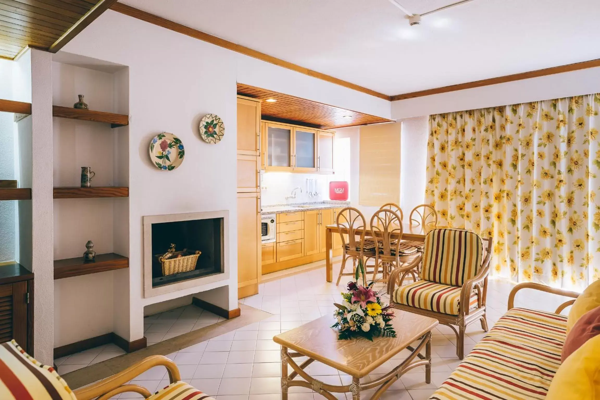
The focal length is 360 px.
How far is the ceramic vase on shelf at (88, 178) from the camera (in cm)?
259.8
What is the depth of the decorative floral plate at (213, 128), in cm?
318.0
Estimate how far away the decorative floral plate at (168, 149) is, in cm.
288.1
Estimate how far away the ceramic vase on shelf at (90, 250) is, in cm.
265.4
